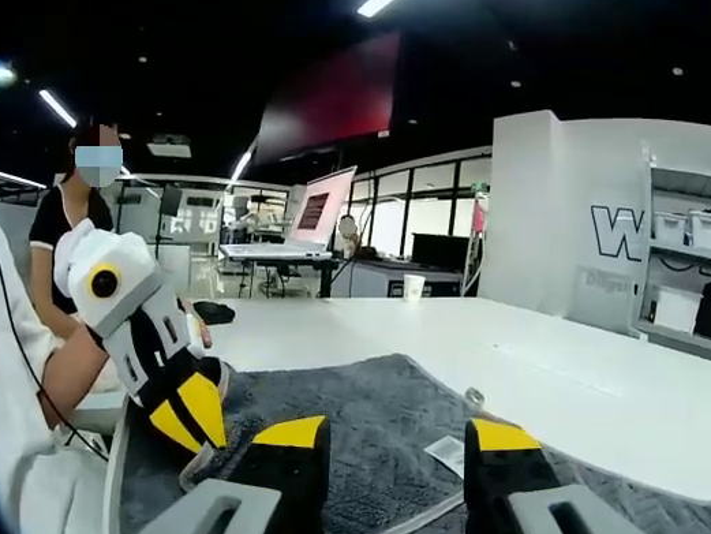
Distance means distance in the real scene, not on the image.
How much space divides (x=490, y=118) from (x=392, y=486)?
356.3 centimetres

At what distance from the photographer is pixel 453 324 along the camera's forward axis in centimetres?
65.2

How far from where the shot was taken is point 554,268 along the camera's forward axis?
2.143 m

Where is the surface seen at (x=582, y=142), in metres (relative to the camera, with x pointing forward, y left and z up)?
(1.942, -2.108, 1.277)

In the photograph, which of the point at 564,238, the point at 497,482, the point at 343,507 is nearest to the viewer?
the point at 497,482

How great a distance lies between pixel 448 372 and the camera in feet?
1.211

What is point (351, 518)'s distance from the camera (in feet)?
0.393

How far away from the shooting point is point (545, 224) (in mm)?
2200

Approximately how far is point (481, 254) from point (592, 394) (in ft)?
8.514

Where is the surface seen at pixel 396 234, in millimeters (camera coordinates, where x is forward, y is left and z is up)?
(5021, -714, 580)

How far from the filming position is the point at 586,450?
6.49 inches

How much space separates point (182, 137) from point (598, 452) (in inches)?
224.10

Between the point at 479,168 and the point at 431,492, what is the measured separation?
4.154 metres

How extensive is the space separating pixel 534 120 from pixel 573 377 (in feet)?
9.475

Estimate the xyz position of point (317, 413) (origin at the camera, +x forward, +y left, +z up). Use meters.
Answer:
(0.238, 0.038, -0.132)

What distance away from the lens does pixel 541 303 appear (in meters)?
2.204

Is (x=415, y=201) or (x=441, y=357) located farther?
(x=415, y=201)

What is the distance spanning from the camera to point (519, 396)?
11.47 inches

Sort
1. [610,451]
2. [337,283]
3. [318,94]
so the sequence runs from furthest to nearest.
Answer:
1. [337,283]
2. [318,94]
3. [610,451]

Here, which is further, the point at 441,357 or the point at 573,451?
the point at 441,357

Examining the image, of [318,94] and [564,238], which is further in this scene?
[564,238]

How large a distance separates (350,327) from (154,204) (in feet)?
24.272

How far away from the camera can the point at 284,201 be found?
20.625 ft
